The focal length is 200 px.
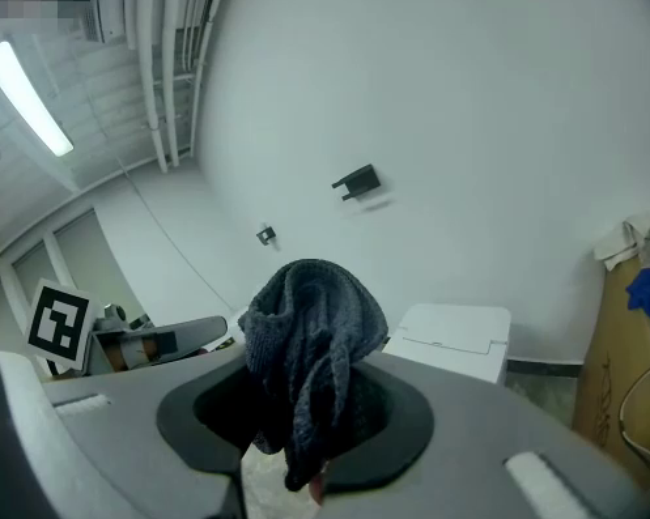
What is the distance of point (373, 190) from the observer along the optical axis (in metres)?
0.816

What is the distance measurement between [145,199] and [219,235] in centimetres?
114.7

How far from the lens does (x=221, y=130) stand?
1361mm

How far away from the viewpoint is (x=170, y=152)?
1.782 m

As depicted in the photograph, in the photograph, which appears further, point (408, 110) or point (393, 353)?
point (393, 353)

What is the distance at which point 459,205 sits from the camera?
0.606 m

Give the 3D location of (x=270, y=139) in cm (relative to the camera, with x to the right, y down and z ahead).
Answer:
(-32.6, -74.3, 105.4)

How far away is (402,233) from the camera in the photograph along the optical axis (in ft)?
2.747

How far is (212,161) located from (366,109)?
195.9 centimetres

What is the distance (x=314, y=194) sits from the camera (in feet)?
3.544

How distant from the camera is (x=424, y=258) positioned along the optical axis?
2.696 ft

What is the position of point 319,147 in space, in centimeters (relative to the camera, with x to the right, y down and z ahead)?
(-1.5, -54.0, 86.3)

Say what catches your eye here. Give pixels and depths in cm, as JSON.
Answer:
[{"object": "bunched dark blue knitted cloth", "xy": [311, 318], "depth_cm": 8.9}]

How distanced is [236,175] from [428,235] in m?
1.671

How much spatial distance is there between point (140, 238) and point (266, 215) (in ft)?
6.042

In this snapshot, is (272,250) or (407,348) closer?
(407,348)

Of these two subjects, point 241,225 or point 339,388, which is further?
point 241,225

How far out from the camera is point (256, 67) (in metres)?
0.766
